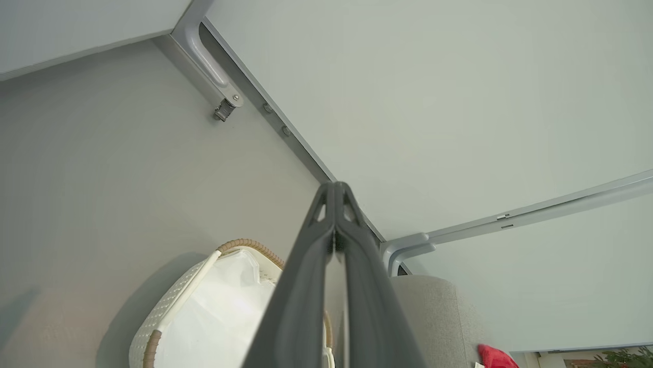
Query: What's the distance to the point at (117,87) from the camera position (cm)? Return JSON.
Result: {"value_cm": 47.1}
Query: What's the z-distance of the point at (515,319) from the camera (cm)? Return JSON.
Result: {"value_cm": 107.9}
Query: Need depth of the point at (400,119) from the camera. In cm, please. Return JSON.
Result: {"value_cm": 65.7}
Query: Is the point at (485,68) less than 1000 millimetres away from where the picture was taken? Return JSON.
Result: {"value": true}
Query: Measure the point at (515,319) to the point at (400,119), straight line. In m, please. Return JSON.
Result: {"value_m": 1.103}
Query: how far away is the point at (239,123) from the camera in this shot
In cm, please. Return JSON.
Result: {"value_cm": 68.5}
